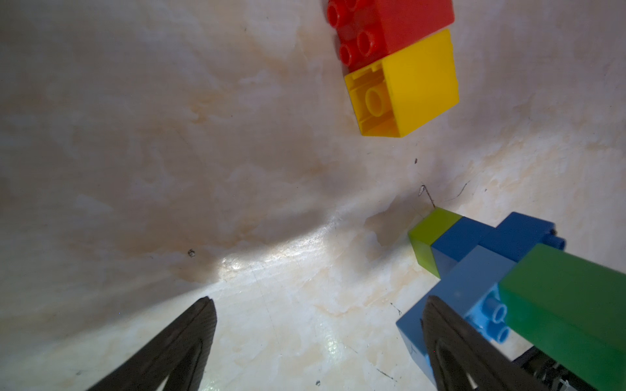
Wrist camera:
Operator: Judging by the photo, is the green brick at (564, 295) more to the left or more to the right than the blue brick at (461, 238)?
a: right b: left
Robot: a
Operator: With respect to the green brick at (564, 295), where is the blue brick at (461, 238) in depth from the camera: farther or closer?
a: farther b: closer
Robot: a
